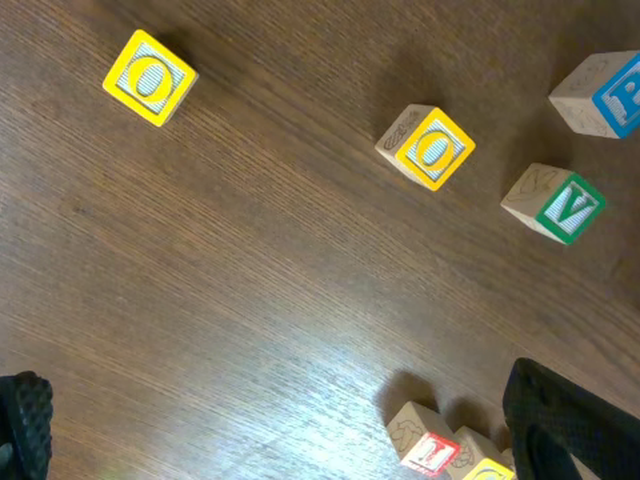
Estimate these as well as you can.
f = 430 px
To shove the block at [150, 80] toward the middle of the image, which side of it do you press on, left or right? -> Left
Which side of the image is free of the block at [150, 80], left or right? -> Right
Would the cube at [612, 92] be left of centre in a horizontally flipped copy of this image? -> Yes
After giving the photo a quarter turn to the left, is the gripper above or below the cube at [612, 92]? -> Below
